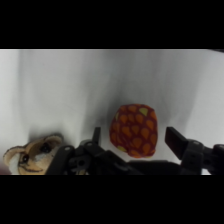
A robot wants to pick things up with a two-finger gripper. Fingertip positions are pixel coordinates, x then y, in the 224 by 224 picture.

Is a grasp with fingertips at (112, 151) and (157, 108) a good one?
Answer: Yes

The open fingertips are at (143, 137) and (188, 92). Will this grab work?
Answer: No

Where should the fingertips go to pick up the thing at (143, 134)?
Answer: [[105, 125], [159, 127]]

